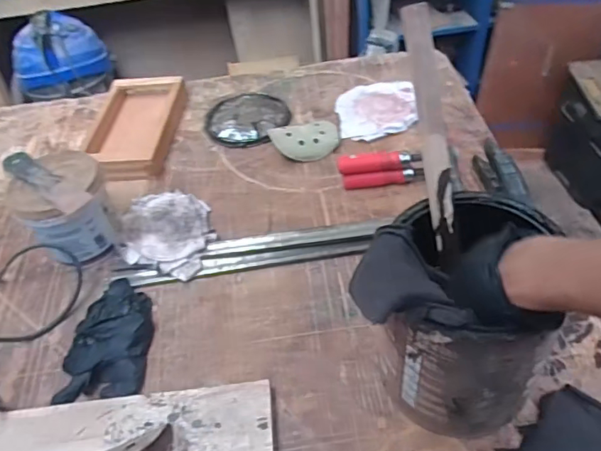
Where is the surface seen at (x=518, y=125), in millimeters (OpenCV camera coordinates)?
(858, -392, 2045)

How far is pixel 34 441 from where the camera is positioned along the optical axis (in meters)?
0.558

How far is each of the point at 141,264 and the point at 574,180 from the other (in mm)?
1826

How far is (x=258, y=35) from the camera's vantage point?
211.0 centimetres

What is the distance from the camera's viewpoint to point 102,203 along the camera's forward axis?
0.727 meters

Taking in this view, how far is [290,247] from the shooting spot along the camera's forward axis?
71.9cm

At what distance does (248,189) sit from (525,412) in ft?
1.606

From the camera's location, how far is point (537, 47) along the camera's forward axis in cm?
189.5

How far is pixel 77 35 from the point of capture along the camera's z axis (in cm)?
182.2

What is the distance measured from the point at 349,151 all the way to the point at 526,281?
0.523 metres

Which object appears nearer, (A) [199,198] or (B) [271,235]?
(B) [271,235]

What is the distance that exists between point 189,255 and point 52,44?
4.588ft

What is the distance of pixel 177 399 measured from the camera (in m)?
0.577

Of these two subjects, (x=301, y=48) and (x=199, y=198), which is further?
(x=301, y=48)

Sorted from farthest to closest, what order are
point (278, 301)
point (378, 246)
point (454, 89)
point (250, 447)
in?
point (454, 89)
point (278, 301)
point (250, 447)
point (378, 246)

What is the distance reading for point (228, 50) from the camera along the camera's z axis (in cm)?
252.0

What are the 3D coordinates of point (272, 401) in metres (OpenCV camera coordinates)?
(-0.032, 0.198, 0.586)

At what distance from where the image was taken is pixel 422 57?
46.6 centimetres

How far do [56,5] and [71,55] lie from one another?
22.1 cm

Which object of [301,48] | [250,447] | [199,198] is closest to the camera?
[250,447]

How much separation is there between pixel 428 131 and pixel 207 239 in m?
0.374

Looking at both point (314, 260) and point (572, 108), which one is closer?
point (314, 260)

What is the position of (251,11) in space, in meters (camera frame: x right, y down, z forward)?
(-0.194, -0.840, 2.049)
